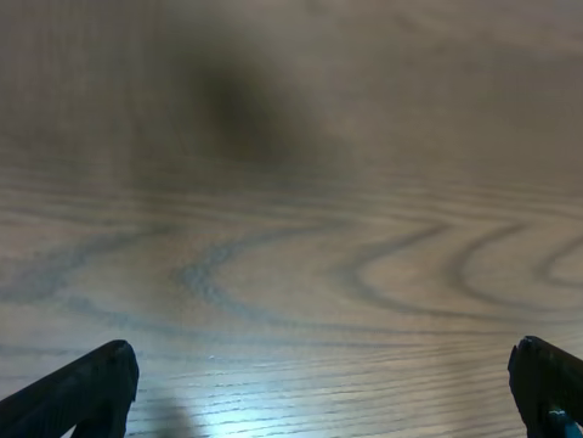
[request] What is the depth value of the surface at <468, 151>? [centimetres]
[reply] 34.3 cm
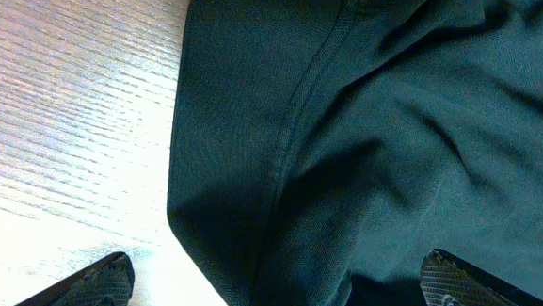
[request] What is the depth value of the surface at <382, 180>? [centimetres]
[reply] 19.8 cm
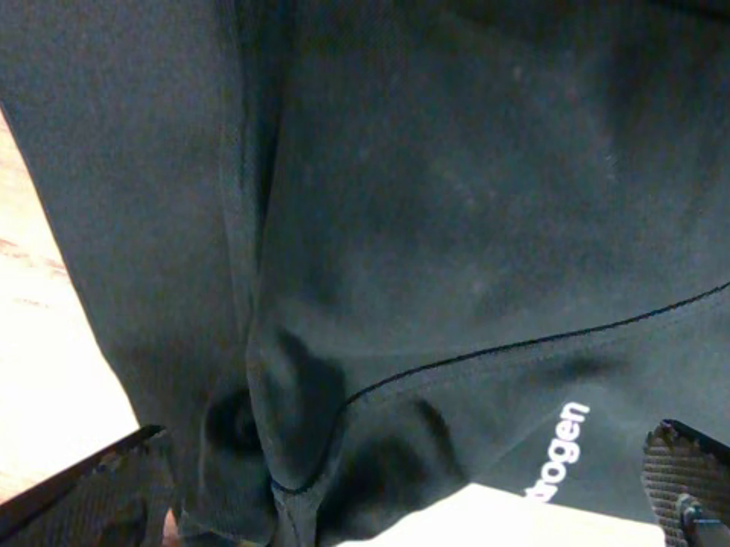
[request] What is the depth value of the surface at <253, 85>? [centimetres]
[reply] 14.1 cm
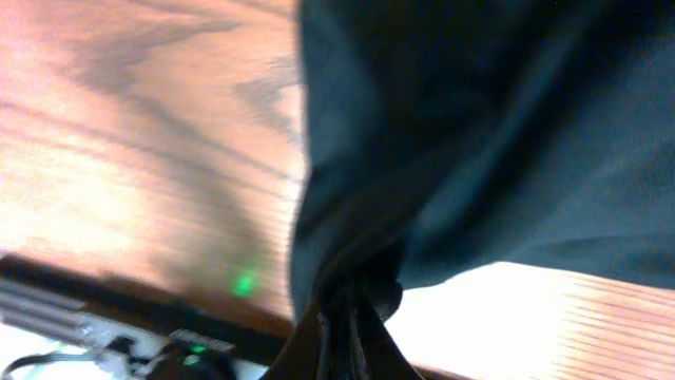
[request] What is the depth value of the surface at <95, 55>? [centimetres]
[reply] 18.6 cm
